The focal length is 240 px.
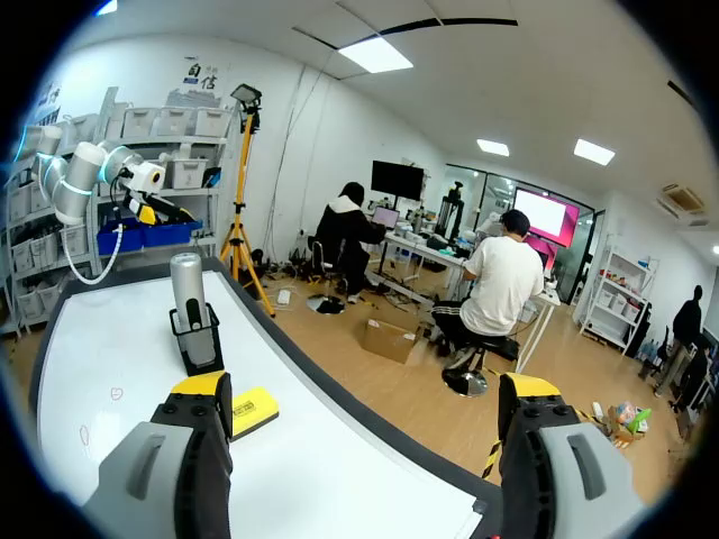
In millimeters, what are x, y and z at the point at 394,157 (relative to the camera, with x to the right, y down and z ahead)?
(536, -2123, 3905)

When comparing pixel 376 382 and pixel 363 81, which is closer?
pixel 376 382

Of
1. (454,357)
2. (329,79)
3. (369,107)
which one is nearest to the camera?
(454,357)

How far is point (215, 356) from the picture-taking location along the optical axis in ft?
1.03

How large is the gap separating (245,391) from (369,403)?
1.10 m

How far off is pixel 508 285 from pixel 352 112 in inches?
120.76

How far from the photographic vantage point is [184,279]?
25.5 cm

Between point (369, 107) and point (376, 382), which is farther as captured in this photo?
point (369, 107)

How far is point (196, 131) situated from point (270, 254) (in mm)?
1765

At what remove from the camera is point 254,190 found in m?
2.28

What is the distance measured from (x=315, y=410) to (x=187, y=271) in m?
0.27

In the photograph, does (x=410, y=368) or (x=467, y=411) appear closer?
(x=467, y=411)

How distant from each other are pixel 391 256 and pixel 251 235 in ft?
7.49

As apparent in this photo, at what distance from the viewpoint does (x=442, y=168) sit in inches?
213.63

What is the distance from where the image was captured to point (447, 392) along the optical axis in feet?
4.54

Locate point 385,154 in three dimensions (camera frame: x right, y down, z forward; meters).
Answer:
(0.353, -2.070, 3.692)

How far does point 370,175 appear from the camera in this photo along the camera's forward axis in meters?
3.61

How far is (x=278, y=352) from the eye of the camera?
41.4 centimetres

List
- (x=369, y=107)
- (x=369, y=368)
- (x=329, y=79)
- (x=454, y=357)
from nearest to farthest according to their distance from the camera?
(x=369, y=368) → (x=454, y=357) → (x=329, y=79) → (x=369, y=107)

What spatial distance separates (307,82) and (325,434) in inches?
126.60

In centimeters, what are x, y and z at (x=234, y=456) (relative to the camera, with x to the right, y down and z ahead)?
(-16.5, 22.9, 19.8)

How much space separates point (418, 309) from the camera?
248.8 cm

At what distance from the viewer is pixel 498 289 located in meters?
1.18
